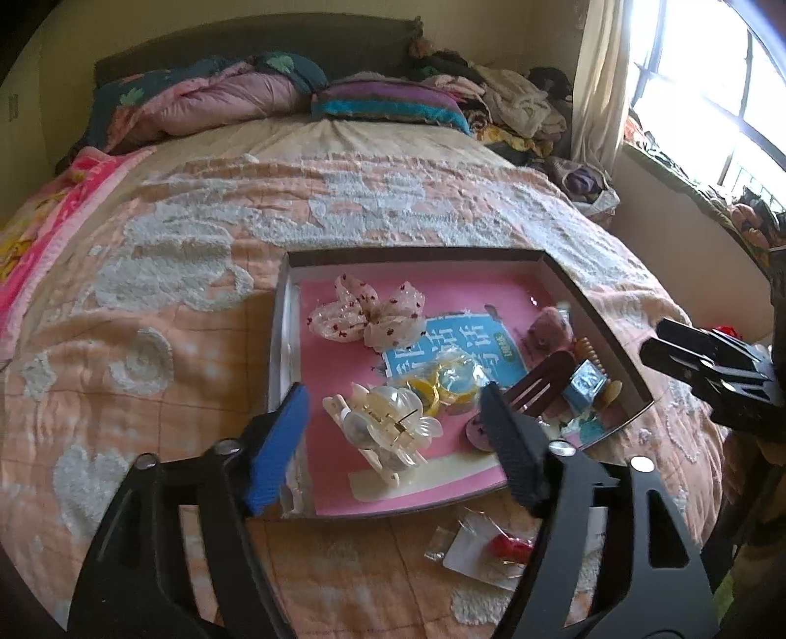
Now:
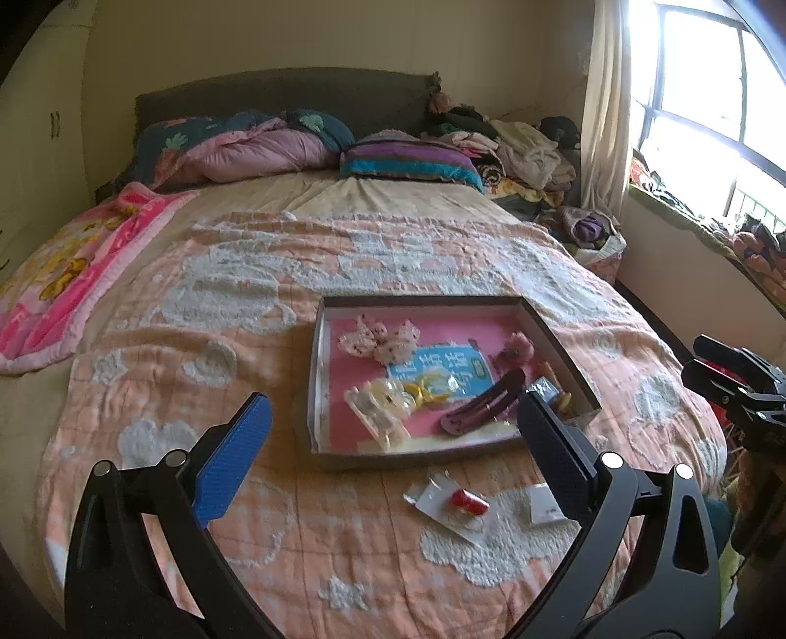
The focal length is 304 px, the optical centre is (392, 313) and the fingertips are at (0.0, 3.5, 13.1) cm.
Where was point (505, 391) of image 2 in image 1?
[548, 383]
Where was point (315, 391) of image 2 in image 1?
[279, 395]
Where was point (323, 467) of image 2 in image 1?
[305, 523]
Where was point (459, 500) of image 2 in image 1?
[502, 550]
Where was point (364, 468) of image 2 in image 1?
[364, 519]
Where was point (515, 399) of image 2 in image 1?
[559, 394]
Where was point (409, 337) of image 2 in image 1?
[412, 307]
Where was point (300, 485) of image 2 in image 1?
[276, 548]
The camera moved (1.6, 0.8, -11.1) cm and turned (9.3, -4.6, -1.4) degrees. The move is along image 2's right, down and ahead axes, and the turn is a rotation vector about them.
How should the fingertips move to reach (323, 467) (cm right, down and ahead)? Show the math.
Same point in image 1: (305, 523)
Lens distortion: too large to triangulate
Depth by eye ≈ 23.1 cm
Right of the camera ≈ -5.9 cm
Down from the camera ≈ 13.2 cm
From the fingertips = (right, down, depth) - fingertips = (-5.9, 13.2, 23.1) - (0.0, 3.5, 13.1) = (-5.9, 9.7, 10.0) cm
Between the fingers? no
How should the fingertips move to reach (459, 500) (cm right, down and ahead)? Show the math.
Same point in image 1: (502, 550)
Lens distortion: too large to triangulate
Depth by eye ≈ 21.2 cm
Right of the camera ≈ 5.6 cm
Down from the camera ≈ 15.5 cm
From the fingertips = (right, down, depth) - fingertips = (5.6, 15.5, 21.2) - (0.0, 3.5, 13.1) = (5.6, 12.0, 8.1) cm
Between the fingers? no
